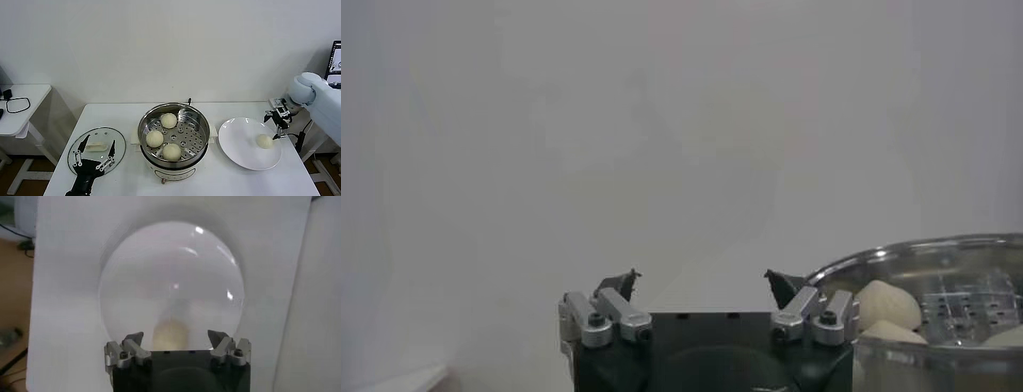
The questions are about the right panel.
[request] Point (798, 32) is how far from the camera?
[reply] 665mm
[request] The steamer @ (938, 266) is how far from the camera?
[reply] 446mm
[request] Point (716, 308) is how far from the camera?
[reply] 701mm
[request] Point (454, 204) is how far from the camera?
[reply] 650mm
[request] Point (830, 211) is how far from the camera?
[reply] 696mm
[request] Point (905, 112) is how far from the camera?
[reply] 691mm
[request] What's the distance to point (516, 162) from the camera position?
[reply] 650mm
